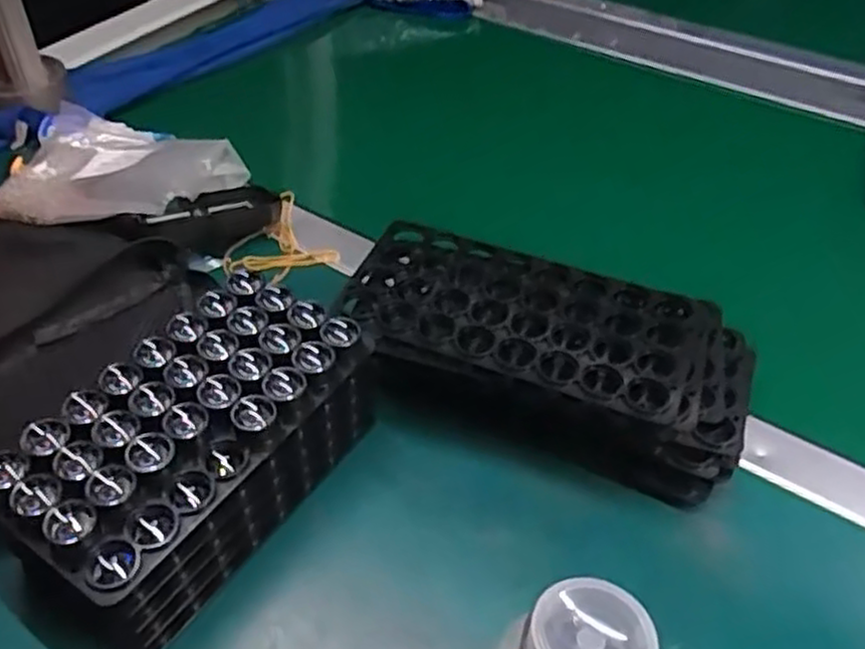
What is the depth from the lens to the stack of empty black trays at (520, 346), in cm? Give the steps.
Opposite edges: (342, 289), (744, 445)
Physical span across the line of sight ≈ 26.1 cm
Span in the image = √((744 - 342)² + (445 - 289)²) = 431 px
Focal length ≈ 760 px
Depth = focal length · physical span / span in the image = 760 · 26.1 / 431 = 46.0 cm
